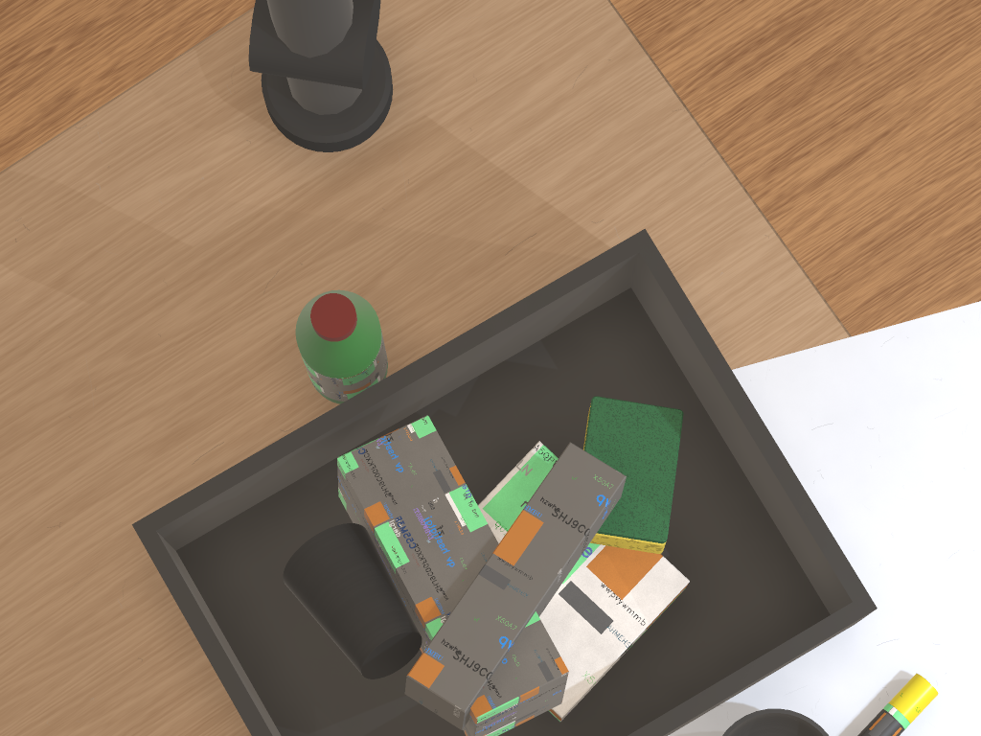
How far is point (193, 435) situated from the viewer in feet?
6.629

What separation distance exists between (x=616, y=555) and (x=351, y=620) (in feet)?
0.672

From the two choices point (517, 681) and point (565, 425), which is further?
point (565, 425)

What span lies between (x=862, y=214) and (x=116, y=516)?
41.18 inches

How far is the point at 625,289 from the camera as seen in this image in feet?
6.663

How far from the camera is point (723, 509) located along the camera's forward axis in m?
2.007

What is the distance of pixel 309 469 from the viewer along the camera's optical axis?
199.6cm

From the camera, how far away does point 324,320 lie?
1.848 metres

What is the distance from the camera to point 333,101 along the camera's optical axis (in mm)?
1993

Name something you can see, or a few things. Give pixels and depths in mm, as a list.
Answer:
- box [514, 584]: 1858 mm
- sponge [644, 464]: 1941 mm

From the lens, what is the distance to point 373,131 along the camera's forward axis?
2049 mm

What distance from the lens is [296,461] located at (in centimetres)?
193.8

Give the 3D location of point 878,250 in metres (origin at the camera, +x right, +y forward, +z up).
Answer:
(0.383, 2.794, 0.116)

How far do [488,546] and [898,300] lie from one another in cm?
101.4

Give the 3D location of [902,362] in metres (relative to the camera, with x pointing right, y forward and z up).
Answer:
(0.296, 2.028, 0.004)

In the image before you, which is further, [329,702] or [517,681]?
[329,702]

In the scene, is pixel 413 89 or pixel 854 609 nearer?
pixel 854 609

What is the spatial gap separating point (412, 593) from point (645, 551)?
0.588ft
